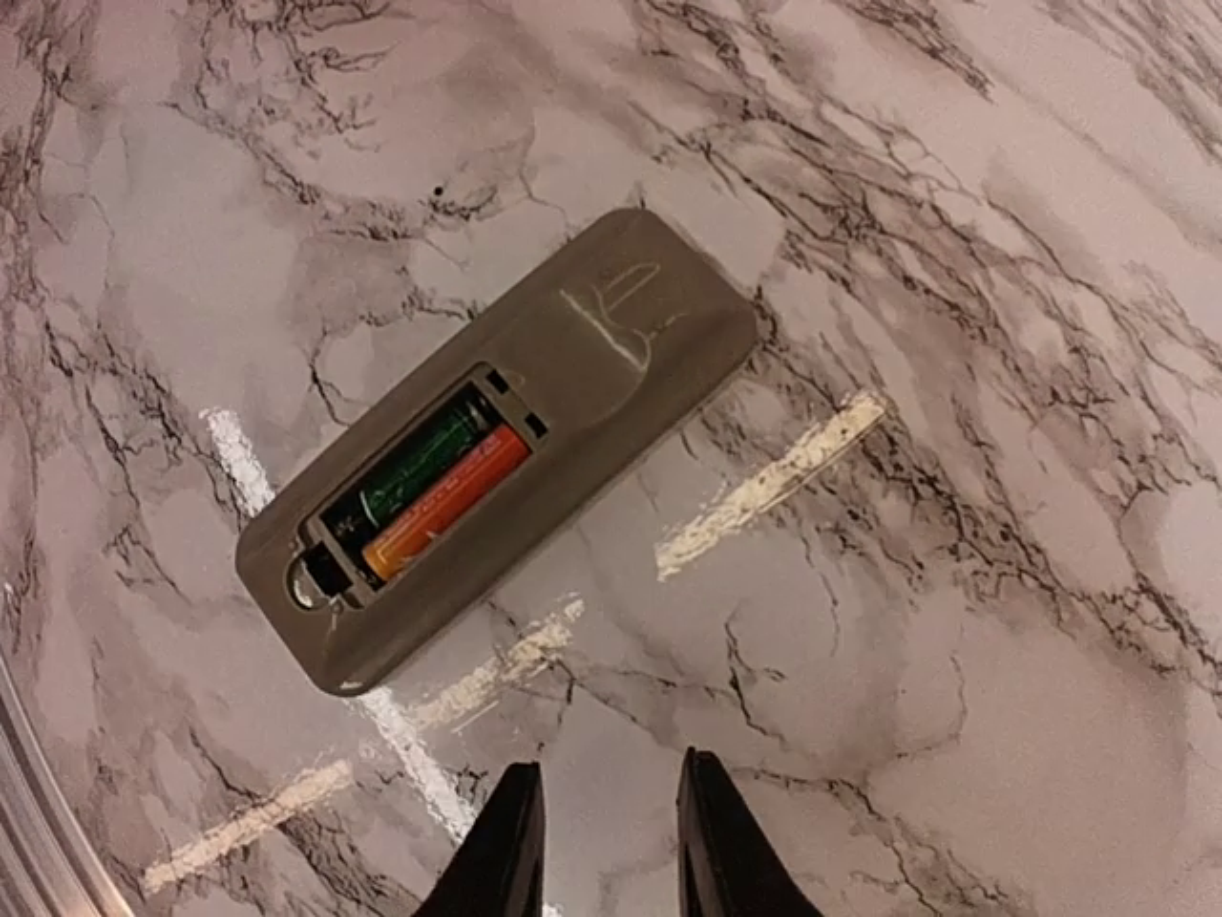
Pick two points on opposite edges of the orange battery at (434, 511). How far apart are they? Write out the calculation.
True size ≈ 4.2 cm
Edges: (371, 568), (518, 437)
Size in the image = sqrt((518 - 371)^2 + (568 - 437)^2) = 197 px
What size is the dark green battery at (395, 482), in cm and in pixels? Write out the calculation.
True size ≈ 4.4 cm
Edges: (337, 535), (486, 401)
Size in the image = sqrt((486 - 337)^2 + (535 - 401)^2) = 200 px
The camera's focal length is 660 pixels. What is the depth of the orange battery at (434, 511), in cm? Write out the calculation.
Distance from the camera = focal length * true size / size in the image = 660 * 4.2 / 197 = 14.1 cm
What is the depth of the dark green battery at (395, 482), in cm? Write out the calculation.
Distance from the camera = focal length * true size / size in the image = 660 * 4.4 / 200 = 14.5 cm
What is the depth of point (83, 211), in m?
0.181
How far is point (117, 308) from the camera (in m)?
0.171
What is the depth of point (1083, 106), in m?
0.176
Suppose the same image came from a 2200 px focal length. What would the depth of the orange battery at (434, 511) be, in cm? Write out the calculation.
Distance from the camera = focal length * true size / size in the image = 2200 * 4.2 / 197 = 46.9 cm
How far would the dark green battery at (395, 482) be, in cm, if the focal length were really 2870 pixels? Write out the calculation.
Distance from the camera = focal length * true size / size in the image = 2870 * 4.4 / 200 = 63.1 cm
